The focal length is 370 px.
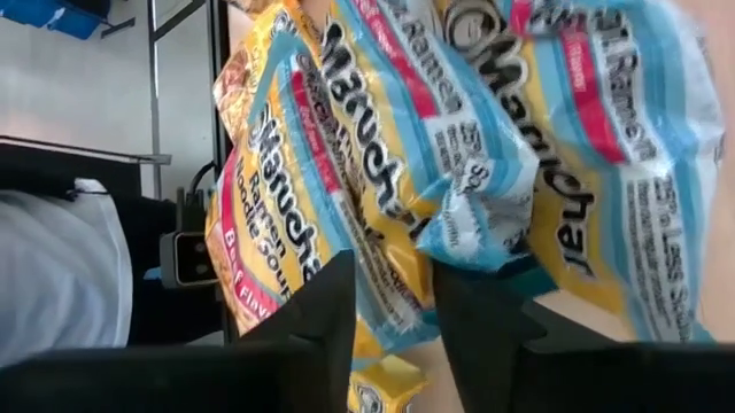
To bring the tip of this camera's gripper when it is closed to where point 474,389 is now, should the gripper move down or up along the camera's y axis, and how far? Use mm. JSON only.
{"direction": "down", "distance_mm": 20}

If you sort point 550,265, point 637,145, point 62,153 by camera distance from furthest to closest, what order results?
point 62,153 > point 550,265 > point 637,145

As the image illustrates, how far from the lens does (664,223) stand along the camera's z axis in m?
0.09

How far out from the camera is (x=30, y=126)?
2820mm

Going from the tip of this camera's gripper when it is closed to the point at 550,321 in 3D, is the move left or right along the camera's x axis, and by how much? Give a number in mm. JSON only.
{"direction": "right", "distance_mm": 22}

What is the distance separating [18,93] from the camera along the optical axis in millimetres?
2871

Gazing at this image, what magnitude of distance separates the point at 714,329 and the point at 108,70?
308.6cm

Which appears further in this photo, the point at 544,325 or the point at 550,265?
the point at 550,265

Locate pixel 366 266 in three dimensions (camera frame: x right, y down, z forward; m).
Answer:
(0.001, 0.018, 0.115)

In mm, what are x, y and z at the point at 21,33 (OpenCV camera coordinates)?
(-2722, -1372, 2945)

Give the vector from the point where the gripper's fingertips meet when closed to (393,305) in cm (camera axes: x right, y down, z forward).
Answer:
(-0.2, 1.1, 0.3)

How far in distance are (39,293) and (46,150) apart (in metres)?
1.55

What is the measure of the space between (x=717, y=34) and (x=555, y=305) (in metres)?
0.14

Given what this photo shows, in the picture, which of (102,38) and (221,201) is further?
(102,38)

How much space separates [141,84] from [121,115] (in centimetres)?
27.6

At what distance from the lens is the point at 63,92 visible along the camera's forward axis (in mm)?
2721

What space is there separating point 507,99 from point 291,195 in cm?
8.0

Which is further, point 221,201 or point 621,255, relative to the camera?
point 221,201

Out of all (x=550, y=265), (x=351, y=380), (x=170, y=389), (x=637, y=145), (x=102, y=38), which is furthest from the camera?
(x=102, y=38)

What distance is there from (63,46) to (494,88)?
3.70m

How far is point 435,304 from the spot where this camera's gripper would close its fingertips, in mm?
14

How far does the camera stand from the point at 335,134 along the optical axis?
133mm

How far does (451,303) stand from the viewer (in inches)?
3.50

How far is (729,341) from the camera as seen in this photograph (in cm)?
16.0

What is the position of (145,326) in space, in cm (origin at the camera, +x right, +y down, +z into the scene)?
(-42.3, 23.1, 71.6)

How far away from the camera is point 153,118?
211.2 centimetres

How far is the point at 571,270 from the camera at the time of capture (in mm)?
114
